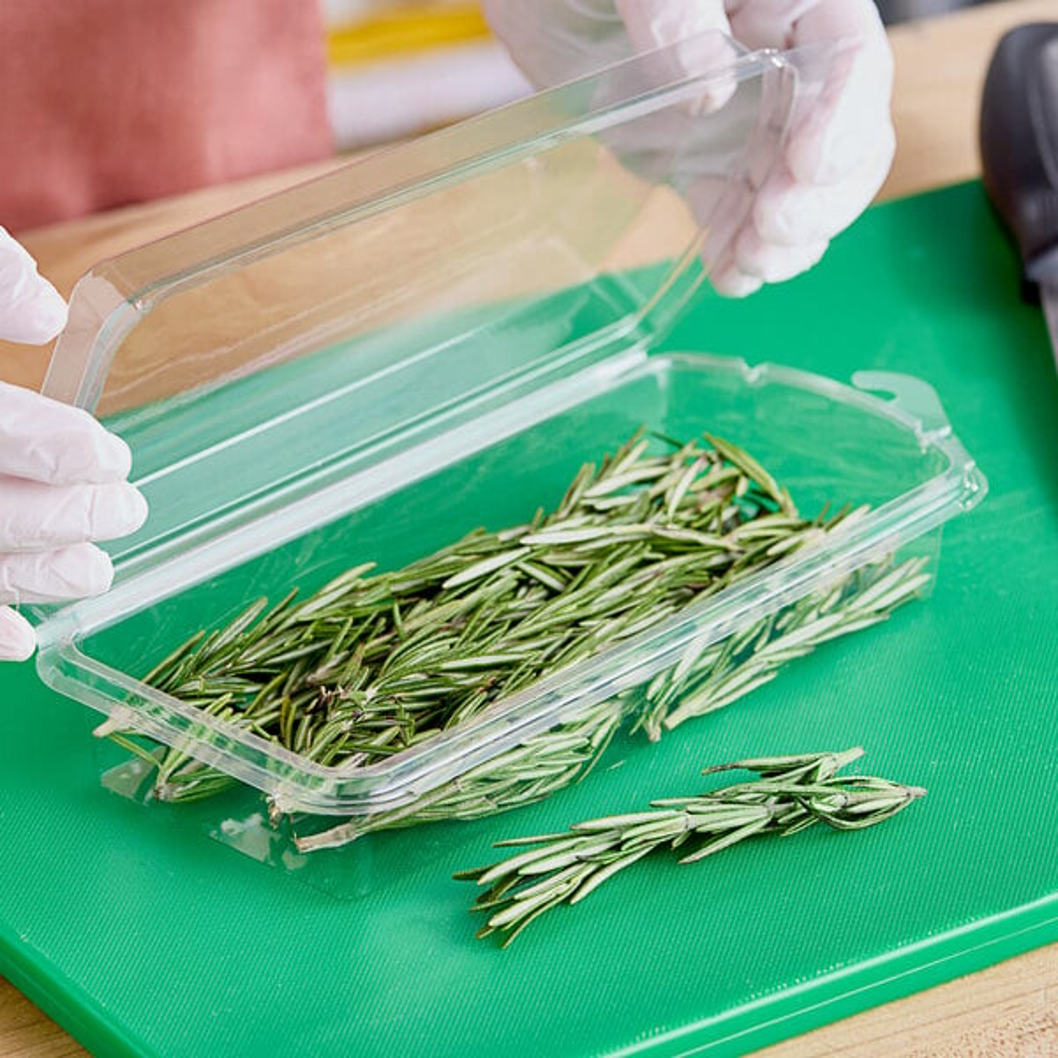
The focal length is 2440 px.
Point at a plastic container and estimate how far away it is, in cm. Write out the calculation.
Position in the image: (468, 404)
Endpoints: (44, 609), (919, 383)
Apparent span = √((919 - 44)² + (609 - 383)²) = 904 px
Actual span ≈ 19.2 cm
Distance = focal length · actual span / apparent span = 2440 · 19.2 / 904 = 51.8 cm
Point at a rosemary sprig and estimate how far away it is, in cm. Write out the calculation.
Position in the image: (681, 826)
Endpoints: (476, 900), (924, 790)
Apparent span = √((924 - 476)² + (900 - 790)²) = 461 px
Actual span ≈ 8.5 cm
Distance = focal length · actual span / apparent span = 2440 · 8.5 / 461 = 45.0 cm
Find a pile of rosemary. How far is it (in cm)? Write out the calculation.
Position in the image: (522, 628)
Endpoints: (134, 748), (917, 565)
Apparent span = √((917 - 134)² + (748 - 565)²) = 804 px
Actual span ≈ 15.9 cm
Distance = focal length · actual span / apparent span = 2440 · 15.9 / 804 = 48.3 cm
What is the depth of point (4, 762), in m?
0.49
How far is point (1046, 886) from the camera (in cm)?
44.5
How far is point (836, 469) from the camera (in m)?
0.53
